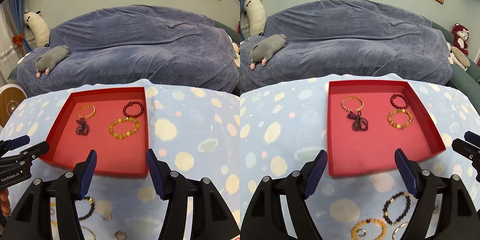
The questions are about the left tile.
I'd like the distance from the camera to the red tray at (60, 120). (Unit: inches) Roughly 11.7 inches.
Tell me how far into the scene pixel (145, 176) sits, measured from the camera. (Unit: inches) Pixel (145, 176) sits about 7.1 inches away.
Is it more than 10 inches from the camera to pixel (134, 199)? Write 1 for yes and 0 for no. 0
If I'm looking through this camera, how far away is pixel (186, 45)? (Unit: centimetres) Around 76.2 centimetres.
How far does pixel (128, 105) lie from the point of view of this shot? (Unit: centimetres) It's 33.8 centimetres away.
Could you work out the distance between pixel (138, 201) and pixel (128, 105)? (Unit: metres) Roughly 0.256 metres.
